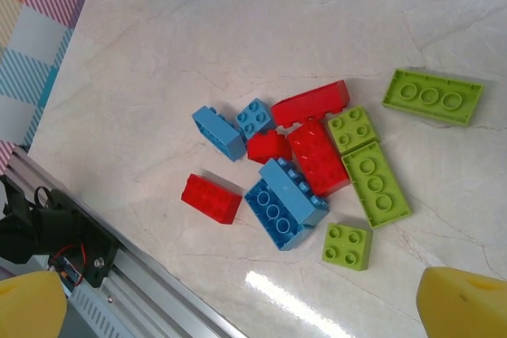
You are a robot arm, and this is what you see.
If a gripper meant to grasp the leftmost of the small green brick near <348, 245> or the long green brick near <448, 100> in the image slipped onto the other one, which did it end up grasping?
=> the long green brick
In the camera image, which one lacks the other on its left side: the small green brick near <348, 245> or the long green brick near <448, 100>?
=> the small green brick
